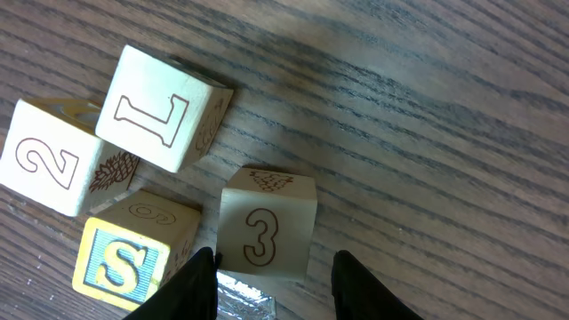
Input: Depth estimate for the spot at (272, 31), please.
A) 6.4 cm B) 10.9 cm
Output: B
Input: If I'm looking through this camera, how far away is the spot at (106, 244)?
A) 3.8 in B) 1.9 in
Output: A
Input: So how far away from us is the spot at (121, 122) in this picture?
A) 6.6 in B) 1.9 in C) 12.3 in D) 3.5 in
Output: D
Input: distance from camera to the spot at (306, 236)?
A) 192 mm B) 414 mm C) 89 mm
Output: C
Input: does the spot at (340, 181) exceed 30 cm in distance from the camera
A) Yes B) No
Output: B
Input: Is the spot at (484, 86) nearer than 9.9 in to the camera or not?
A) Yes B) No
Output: A
